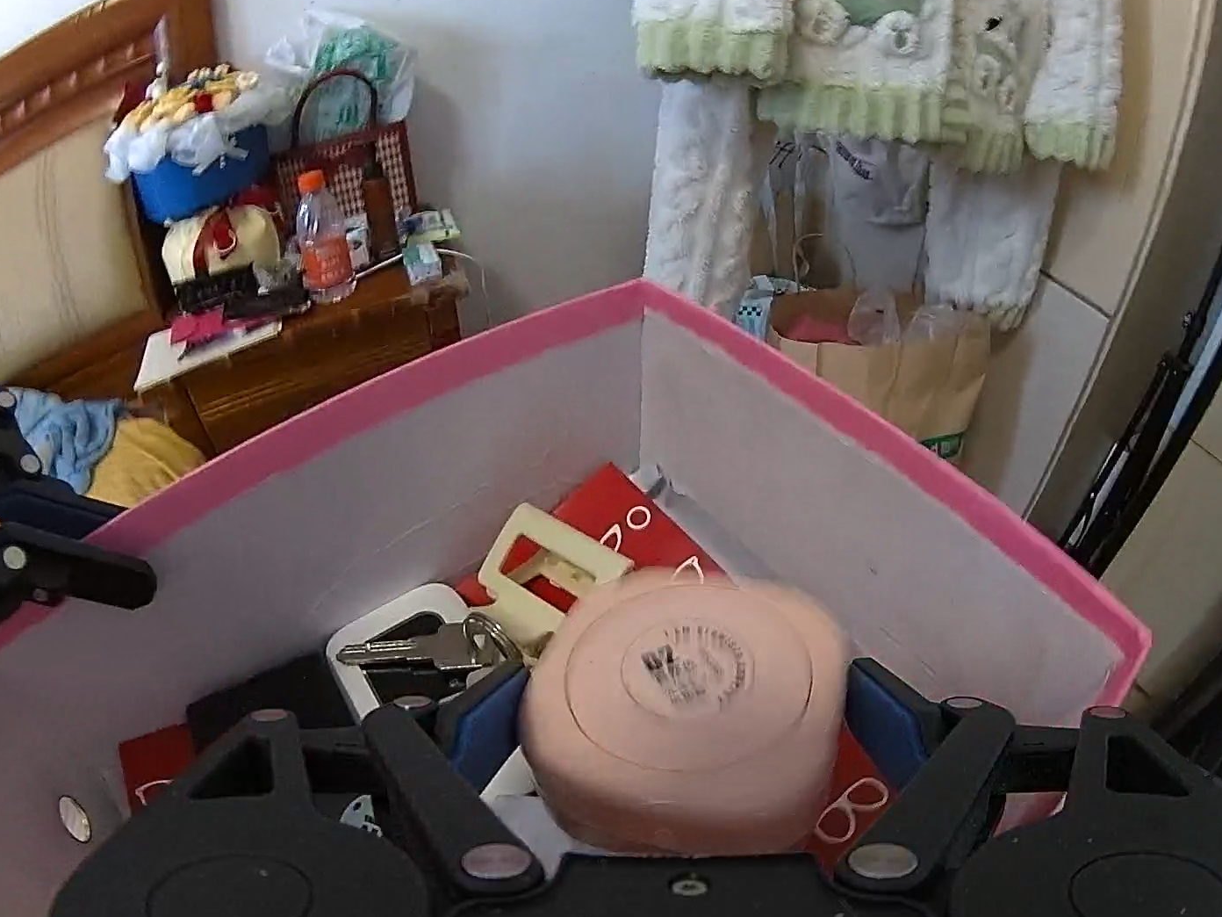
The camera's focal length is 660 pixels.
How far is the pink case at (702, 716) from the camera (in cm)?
13.5
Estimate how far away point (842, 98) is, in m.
0.51
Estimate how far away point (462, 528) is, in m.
0.24
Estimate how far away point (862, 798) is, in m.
0.19
